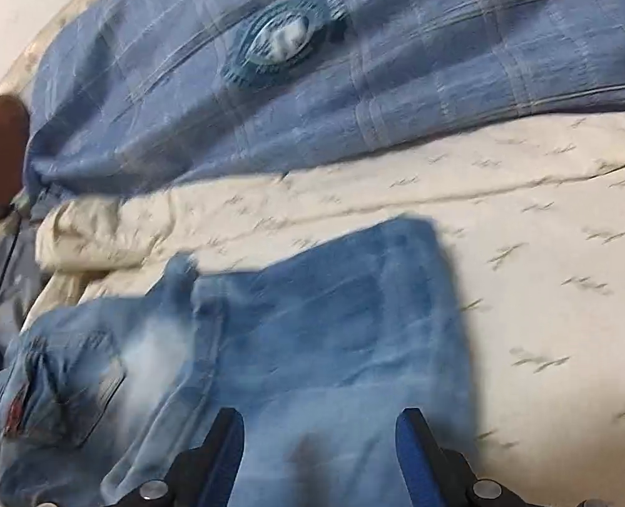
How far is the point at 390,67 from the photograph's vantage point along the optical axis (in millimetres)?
372

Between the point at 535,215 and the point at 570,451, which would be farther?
the point at 535,215

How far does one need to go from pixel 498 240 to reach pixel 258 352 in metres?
0.163

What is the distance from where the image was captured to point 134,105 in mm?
504

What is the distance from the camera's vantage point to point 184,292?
290 millimetres

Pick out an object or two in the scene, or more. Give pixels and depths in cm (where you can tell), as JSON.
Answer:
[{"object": "blue jeans", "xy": [328, 323], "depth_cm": 20.0}, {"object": "cream leaf-print bedspread", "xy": [622, 311], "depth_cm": 14.4}, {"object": "blue plaid cover", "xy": [403, 48], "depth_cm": 36.2}, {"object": "dark cable", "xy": [3, 273]}]

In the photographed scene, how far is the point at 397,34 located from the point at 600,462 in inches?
16.29

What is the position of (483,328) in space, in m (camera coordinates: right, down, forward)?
(0.086, 0.035, 0.176)

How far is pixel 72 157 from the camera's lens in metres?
0.513

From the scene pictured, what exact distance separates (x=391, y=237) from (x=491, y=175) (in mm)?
136

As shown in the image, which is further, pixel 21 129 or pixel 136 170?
pixel 21 129

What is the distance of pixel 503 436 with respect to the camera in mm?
129

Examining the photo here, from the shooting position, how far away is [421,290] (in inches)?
6.98

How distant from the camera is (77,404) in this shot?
0.230 m

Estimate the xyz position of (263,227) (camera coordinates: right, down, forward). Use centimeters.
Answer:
(-4.9, -2.6, 37.9)

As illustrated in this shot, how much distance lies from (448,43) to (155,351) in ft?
1.300

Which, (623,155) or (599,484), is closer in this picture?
(599,484)

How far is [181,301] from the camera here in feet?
0.927
